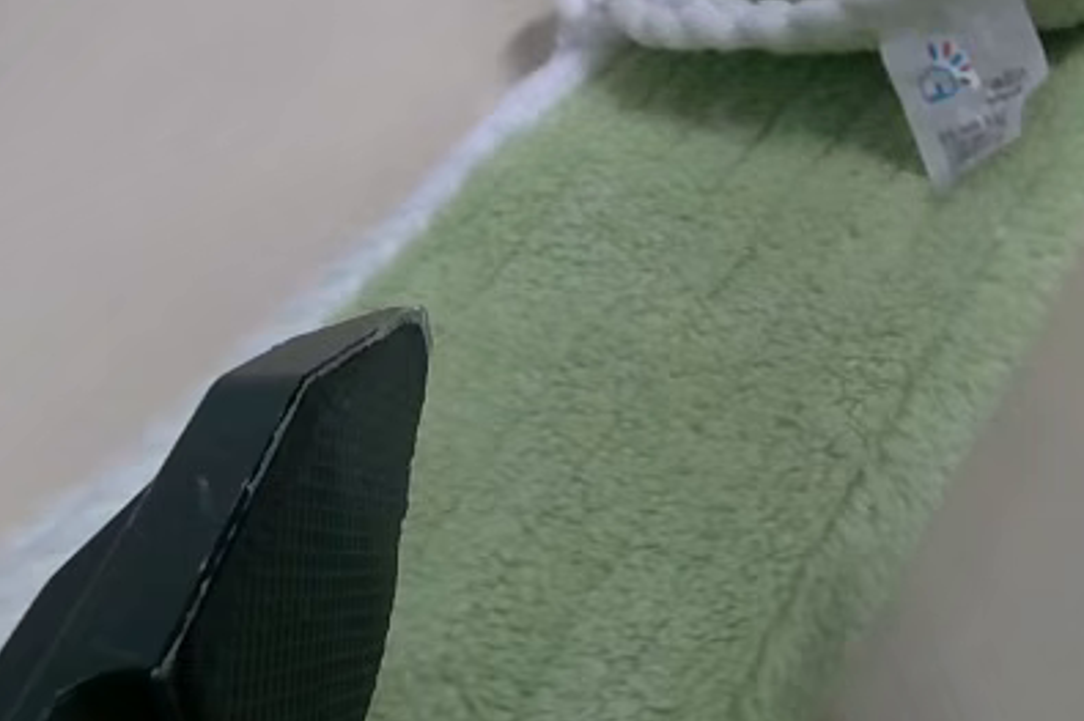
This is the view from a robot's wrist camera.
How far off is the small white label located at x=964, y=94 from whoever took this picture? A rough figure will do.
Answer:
Approx. 18 centimeters
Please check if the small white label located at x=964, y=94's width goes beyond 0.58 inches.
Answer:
Yes
